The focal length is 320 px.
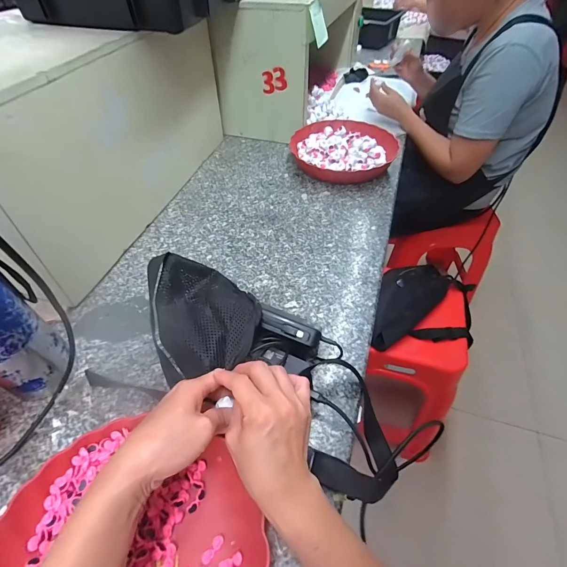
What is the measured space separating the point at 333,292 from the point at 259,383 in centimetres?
25.9

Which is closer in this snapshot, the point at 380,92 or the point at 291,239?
the point at 291,239

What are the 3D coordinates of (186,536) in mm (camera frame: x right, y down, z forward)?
(-94, 247, 313)

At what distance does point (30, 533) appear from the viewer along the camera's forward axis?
0.305 m

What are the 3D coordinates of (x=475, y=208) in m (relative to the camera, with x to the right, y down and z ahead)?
(0.555, -0.216, 0.930)

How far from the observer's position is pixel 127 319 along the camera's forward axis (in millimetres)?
489

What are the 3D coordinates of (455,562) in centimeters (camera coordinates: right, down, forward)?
(54.6, 88.5, 102.0)

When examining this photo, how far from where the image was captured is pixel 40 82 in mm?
369

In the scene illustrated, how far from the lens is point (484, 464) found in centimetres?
106.8

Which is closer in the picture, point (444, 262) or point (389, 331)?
point (389, 331)

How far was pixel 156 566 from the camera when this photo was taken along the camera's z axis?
296 millimetres

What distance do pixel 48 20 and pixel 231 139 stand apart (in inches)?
17.16

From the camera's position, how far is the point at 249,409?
0.270m

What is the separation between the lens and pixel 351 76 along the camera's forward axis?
3.689 feet

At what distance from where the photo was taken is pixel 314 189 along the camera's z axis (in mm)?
707

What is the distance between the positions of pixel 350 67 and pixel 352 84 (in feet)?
0.409

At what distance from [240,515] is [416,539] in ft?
3.524

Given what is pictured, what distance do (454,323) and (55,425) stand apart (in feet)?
2.570

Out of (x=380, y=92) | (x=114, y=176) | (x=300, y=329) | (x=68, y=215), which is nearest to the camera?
(x=300, y=329)

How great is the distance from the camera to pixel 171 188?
694 mm

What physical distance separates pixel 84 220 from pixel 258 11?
0.560 meters

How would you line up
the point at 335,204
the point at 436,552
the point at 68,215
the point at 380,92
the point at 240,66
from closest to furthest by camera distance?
the point at 68,215 → the point at 335,204 → the point at 240,66 → the point at 380,92 → the point at 436,552

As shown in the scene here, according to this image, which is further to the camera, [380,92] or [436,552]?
[436,552]
